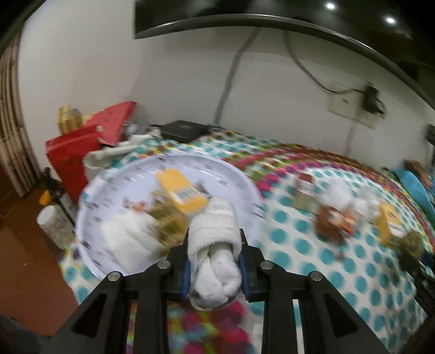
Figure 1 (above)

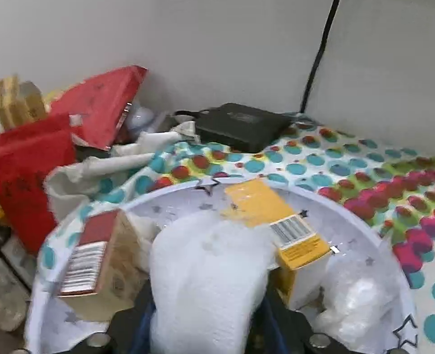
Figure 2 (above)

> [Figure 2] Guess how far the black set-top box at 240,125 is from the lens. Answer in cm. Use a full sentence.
The distance from the camera to the black set-top box at 240,125 is 37.5 centimetres.
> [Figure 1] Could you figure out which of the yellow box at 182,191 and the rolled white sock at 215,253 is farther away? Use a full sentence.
For the yellow box at 182,191 versus the rolled white sock at 215,253, the deeper object is the yellow box.
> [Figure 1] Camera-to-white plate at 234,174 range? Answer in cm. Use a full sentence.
The camera sees the white plate at 234,174 at a depth of 26.3 centimetres.
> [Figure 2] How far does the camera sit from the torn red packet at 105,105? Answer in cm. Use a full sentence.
Along the camera's viewing axis, the torn red packet at 105,105 is 43.4 centimetres out.
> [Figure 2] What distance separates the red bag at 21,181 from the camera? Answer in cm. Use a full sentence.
The distance from the camera to the red bag at 21,181 is 29.0 centimetres.
